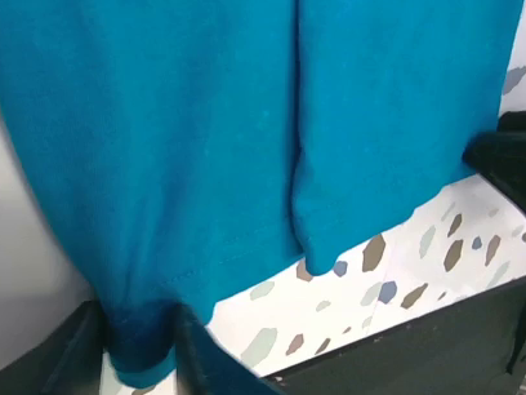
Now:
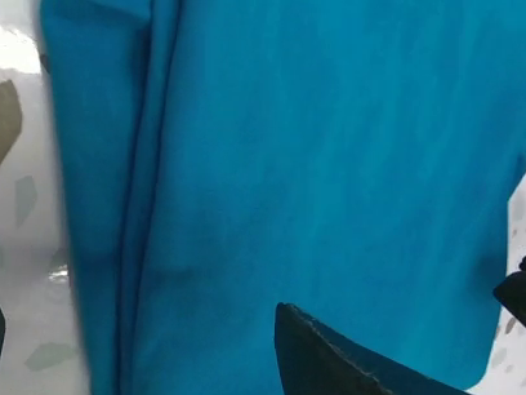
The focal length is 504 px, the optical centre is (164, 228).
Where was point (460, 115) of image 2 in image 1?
out of view
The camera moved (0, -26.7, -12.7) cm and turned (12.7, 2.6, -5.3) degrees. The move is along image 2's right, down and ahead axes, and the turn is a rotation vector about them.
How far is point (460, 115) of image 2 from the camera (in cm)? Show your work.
Match in image 1: out of view, so can't triangulate
Depth ≈ 22.8 cm
